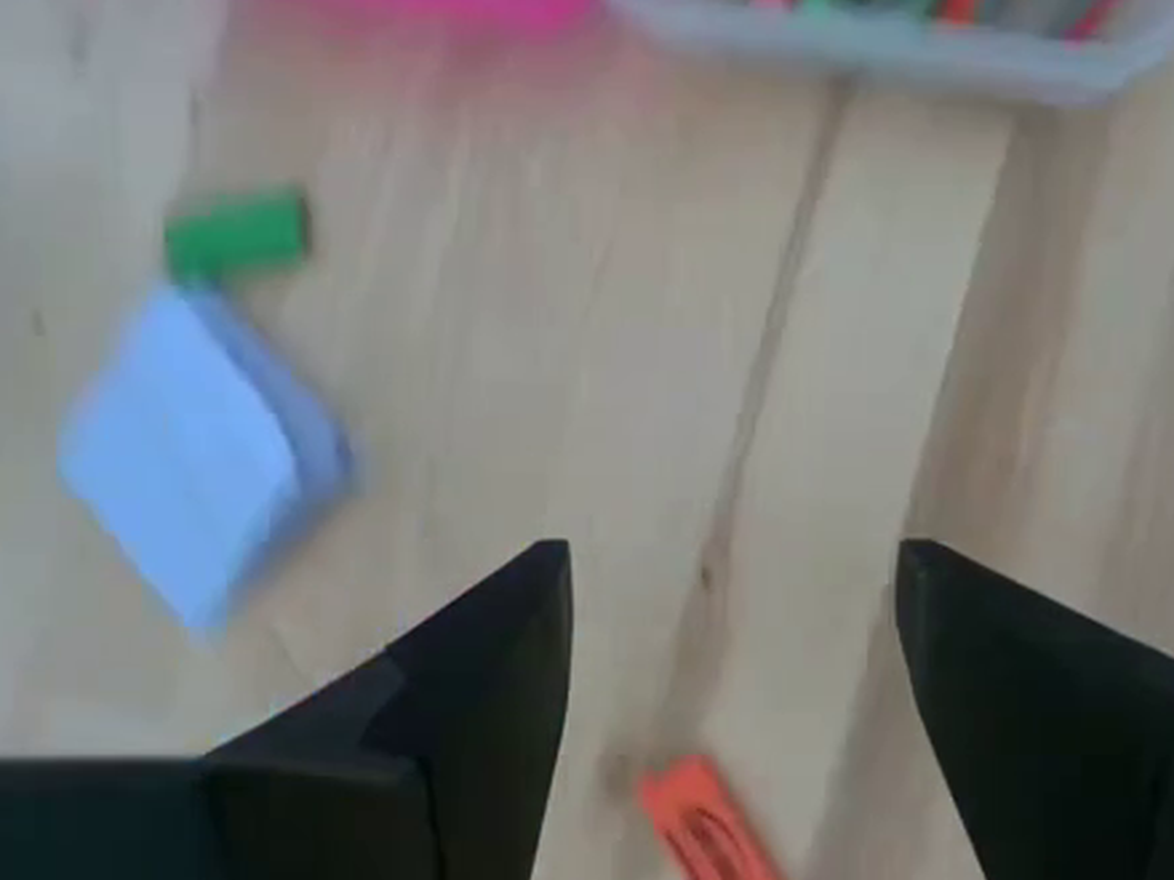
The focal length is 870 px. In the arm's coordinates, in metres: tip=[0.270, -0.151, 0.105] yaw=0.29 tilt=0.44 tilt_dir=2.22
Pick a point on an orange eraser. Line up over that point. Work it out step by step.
Orange eraser: pixel (687, 801)
Going straight down, the gripper lands at: (775, 531)
Error right in the picture ≈ -0.023 m
Error up in the picture ≈ -0.070 m
Picture right, in the arm's axes = (cos(yaw), sin(yaw)) = (cos(0.29), sin(0.29)) = (0.958, 0.286)
Picture up, in the arm's axes = (-sin(yaw), cos(yaw)) = (-0.286, 0.958)
Move = error right × picture right + error up × picture up = -0.023 × (0.958, 0.286) + (-0.070) × (-0.286, 0.958) = (-0.002, -0.074) m
Goal = tip + move = (0.270, -0.151) + (-0.002, -0.074) = (0.268, -0.225) m
Distance to move = √((-0.002)² + (-0.074)²) = 0.074 m
Already lined up (within 0.02 m)? 0.074 ≥ 0.02, so no
